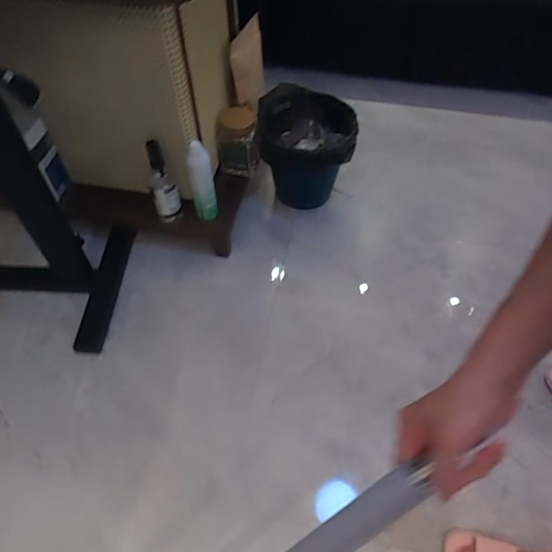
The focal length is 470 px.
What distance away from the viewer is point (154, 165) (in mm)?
1138

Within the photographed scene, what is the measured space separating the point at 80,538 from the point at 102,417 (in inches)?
9.56

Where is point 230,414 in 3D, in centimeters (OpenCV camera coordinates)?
(-10.4, 31.1, 105.8)

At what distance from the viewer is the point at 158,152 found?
44.49 inches

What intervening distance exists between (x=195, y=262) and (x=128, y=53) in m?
0.56

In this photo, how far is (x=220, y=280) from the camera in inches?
51.23

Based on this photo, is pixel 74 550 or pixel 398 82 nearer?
pixel 74 550

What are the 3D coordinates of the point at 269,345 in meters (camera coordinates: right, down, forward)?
(-0.017, 0.176, 1.186)

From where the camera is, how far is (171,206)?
1213mm

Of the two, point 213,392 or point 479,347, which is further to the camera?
point 213,392

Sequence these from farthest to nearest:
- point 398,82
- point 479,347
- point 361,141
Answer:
point 398,82, point 361,141, point 479,347

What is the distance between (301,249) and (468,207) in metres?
0.55

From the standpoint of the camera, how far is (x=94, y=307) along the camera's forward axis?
48.77 inches

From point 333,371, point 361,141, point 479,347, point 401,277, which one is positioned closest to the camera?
point 479,347

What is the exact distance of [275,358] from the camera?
1.16 meters

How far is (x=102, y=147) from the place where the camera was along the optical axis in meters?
1.18

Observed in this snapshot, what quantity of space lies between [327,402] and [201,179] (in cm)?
61.7

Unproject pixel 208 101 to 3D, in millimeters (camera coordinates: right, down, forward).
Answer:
(-186, -477, 1288)

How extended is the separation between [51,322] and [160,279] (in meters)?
0.29

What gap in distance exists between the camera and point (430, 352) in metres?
1.14

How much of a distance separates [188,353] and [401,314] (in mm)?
552

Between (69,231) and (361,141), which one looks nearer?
(69,231)

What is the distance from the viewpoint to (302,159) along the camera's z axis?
3.829ft
